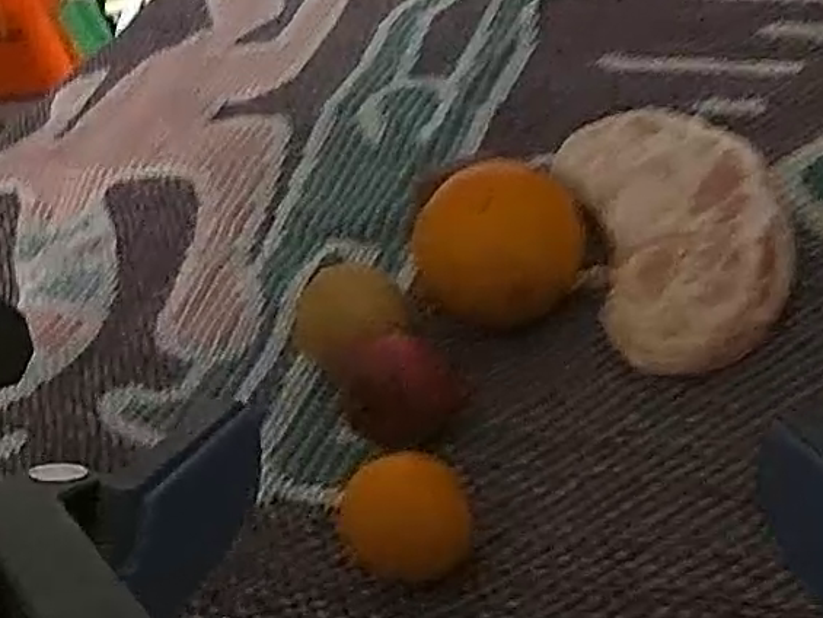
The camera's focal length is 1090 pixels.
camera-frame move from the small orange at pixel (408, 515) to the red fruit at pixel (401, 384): 0.4 centimetres to the left, 1.8 centimetres up and 3.0 centimetres forward
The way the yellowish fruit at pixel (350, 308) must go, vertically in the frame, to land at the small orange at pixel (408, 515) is down.
